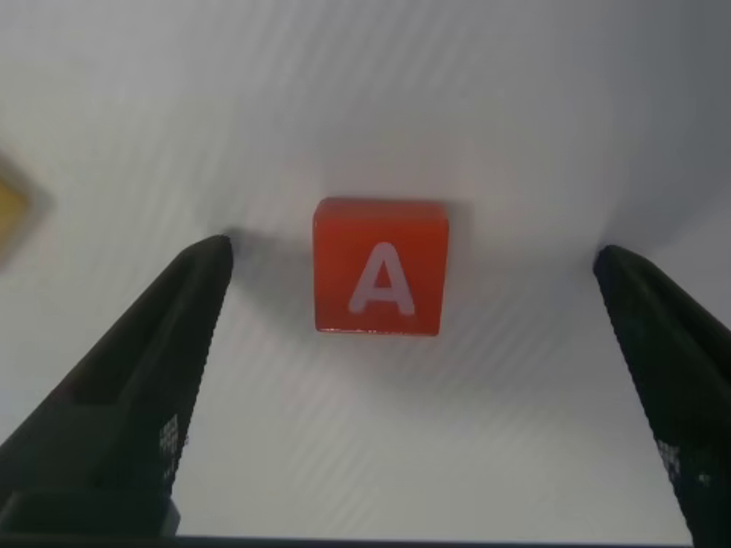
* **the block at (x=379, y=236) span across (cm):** 3
